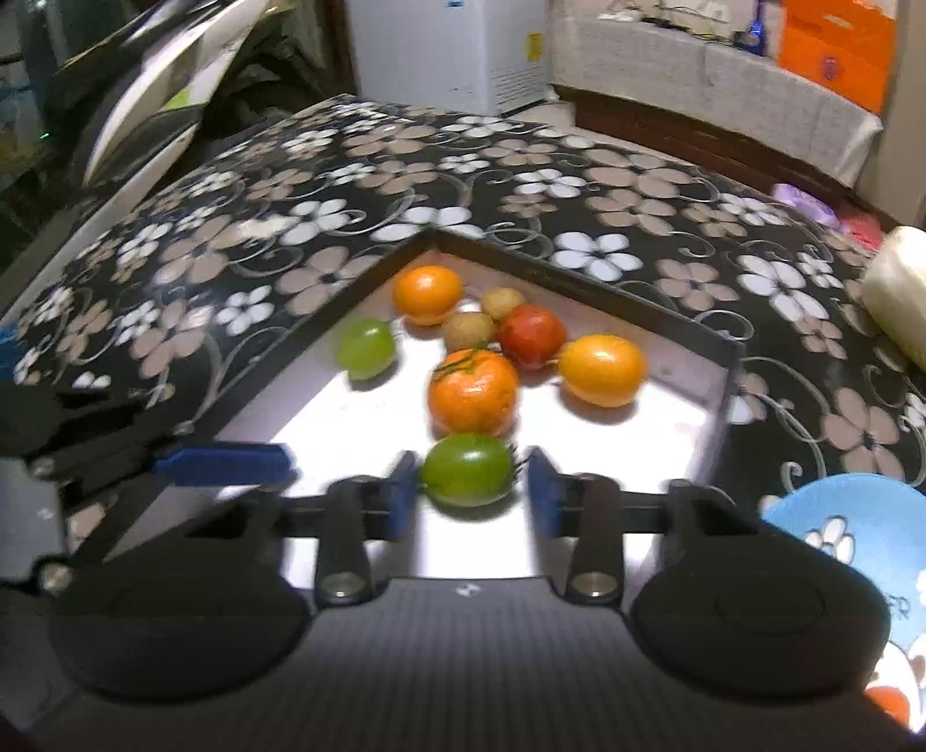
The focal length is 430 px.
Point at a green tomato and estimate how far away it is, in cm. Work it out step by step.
Location: (467, 468)
Endpoints: (467, 434), (467, 507)
Span in pixels = 507 - 434 = 73 px
Actual span: about 2.7 cm
Depth = focal length * actual span / span in pixels = 430 * 2.7 / 73 = 15.9 cm
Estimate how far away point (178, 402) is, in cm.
20.8
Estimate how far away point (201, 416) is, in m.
0.151
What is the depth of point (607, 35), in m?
1.214
